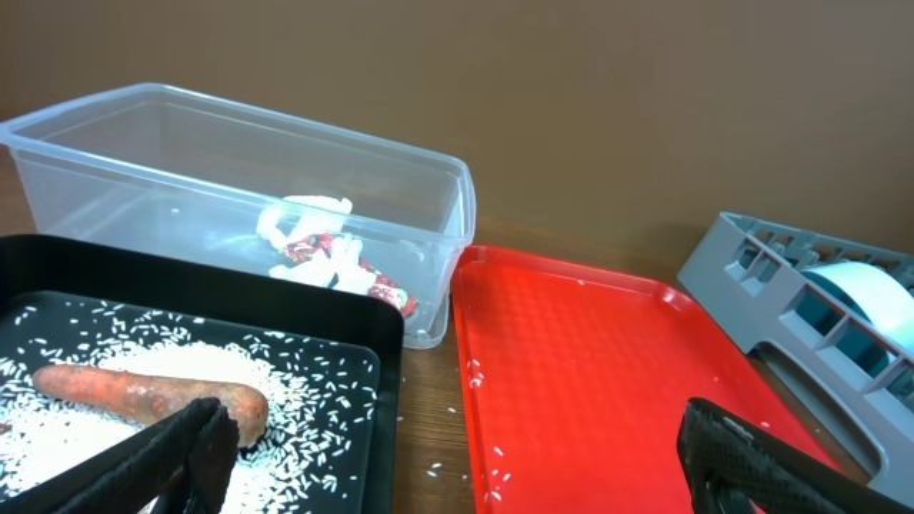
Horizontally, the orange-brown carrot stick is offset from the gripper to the left.
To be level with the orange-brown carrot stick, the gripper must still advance 0.113 metres.
